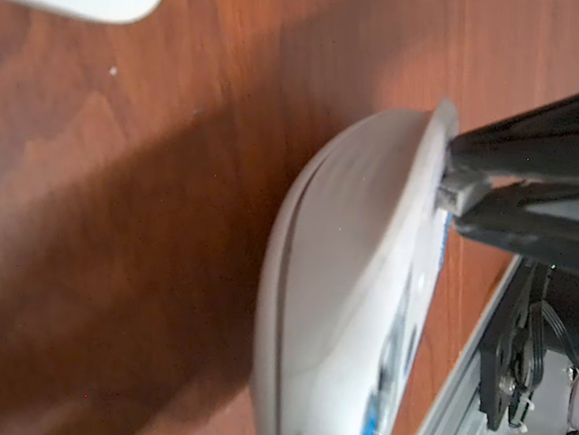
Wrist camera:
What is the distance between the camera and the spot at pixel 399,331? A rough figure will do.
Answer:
105 millimetres
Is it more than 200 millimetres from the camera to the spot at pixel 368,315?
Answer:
no
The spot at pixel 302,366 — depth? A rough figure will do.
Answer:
89 millimetres
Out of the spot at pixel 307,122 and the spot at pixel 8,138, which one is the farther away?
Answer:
the spot at pixel 307,122
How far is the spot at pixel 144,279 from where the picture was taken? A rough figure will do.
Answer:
102 millimetres
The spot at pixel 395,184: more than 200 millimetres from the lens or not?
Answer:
no
